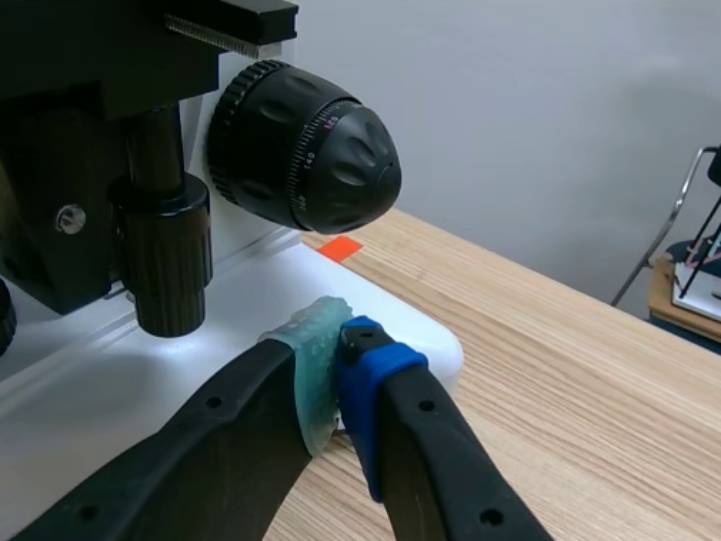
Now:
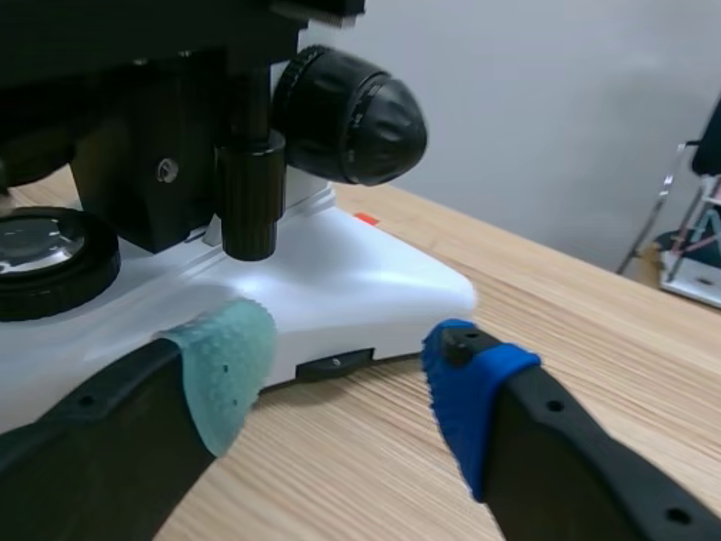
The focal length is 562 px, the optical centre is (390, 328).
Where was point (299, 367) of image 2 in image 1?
hidden
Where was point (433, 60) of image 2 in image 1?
[439, 54]
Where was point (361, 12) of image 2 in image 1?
[291, 35]
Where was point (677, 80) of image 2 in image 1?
[697, 82]
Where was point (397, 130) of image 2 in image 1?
[359, 173]
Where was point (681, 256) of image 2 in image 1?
[696, 269]
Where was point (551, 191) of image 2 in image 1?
[560, 195]
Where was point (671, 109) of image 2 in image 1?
[690, 112]
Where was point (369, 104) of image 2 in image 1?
[323, 141]
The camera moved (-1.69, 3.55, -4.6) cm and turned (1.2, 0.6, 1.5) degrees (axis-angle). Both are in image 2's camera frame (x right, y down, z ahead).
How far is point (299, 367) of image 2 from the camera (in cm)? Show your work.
Same point in image 1: hidden, so can't triangulate
Depth: about 27.6 cm
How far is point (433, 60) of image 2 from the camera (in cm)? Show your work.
Same point in image 1: (439, 54)
Lens distortion: small
With the camera's turn undone = (439, 54) rotated by (-1.2, -0.6, -1.5) degrees = (426, 68)
Shift in y = 68 - 60 = 8 px, too small to triangulate
Depth: about 110.6 cm
